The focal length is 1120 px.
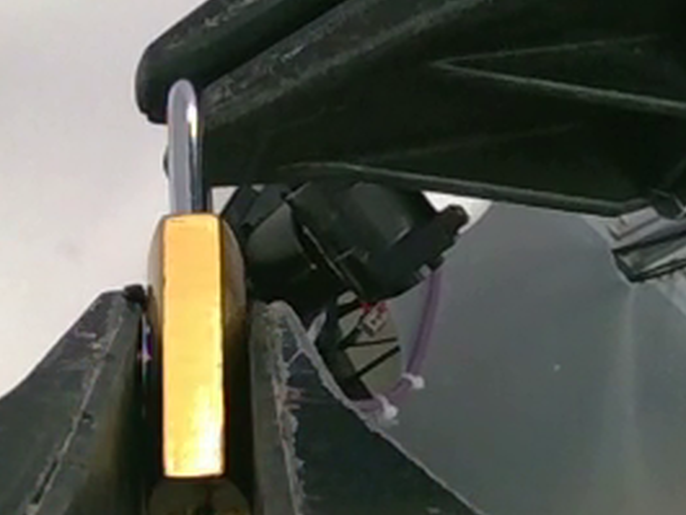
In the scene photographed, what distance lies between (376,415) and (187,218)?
557 millimetres

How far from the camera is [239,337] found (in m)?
0.12

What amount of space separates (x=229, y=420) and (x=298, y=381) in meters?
0.01

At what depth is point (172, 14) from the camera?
70.7cm

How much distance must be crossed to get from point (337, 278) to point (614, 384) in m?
0.31

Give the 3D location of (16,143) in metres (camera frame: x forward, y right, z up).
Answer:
(0.595, -0.178, 0.062)

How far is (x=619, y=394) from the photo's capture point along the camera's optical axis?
839mm

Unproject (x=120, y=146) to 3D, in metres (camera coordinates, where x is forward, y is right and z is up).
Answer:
(0.638, -0.130, 0.065)

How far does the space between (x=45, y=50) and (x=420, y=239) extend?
0.25 meters

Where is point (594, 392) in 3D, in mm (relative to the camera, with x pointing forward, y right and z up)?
(822, 176, -94)

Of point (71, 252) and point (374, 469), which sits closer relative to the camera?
point (374, 469)

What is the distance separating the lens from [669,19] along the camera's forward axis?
0.15 meters

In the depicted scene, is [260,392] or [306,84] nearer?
[260,392]

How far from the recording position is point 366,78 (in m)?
0.14

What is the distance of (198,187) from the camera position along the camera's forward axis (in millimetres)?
137

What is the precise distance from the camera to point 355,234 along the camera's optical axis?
0.56 meters

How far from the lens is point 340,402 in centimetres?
10.5

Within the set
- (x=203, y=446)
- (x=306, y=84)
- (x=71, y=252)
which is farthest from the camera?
(x=71, y=252)

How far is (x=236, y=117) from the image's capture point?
0.14 meters

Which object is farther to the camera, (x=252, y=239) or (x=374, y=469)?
(x=252, y=239)

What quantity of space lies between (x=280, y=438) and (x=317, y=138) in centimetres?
6.4

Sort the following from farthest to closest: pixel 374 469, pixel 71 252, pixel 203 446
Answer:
pixel 71 252
pixel 203 446
pixel 374 469

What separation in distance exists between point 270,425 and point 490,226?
2.405 ft
